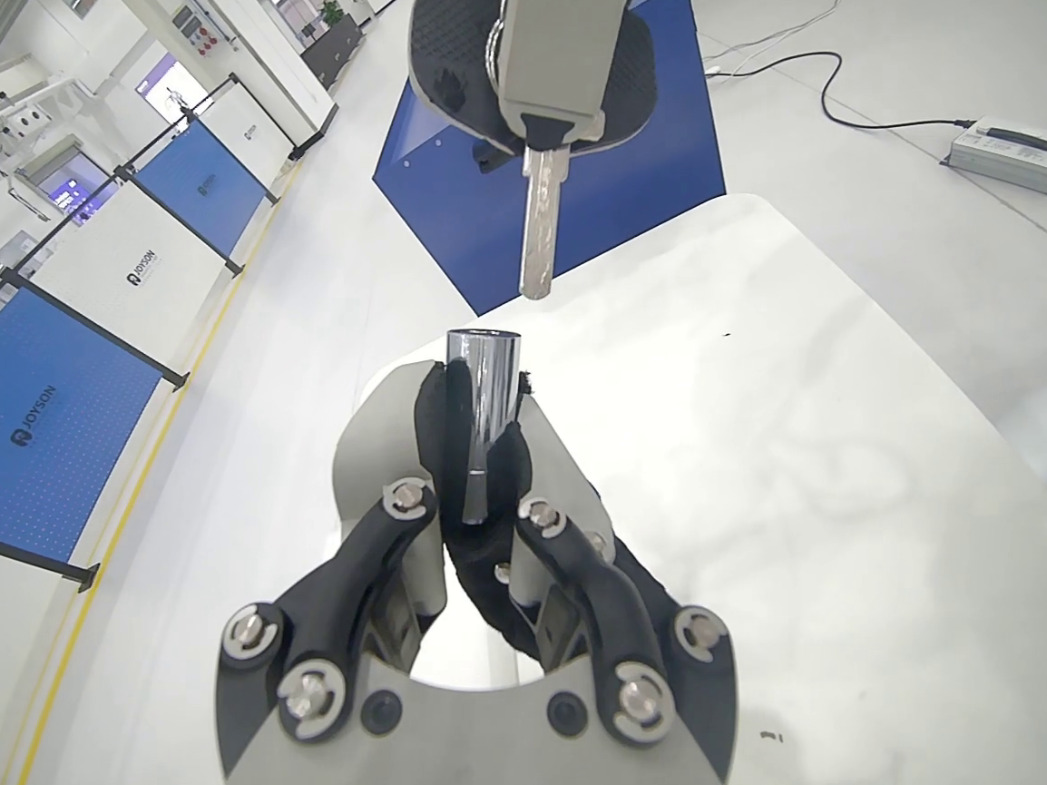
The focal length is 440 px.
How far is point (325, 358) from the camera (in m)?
2.164
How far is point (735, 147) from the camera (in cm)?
148.2
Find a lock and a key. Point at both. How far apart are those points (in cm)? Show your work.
Lock: at (486, 374), depth ≈ 10.5 cm
Key: at (541, 220), depth ≈ 9.9 cm
Gap across the image ≈ 3.7 cm
Depth gap = 10.5 - 9.9 = 0.6 cm
Straight-line distance = √(gap across the image² + depth gap²) = √(3.7² + 0.6²) = 3.7 cm
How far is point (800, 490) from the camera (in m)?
0.309
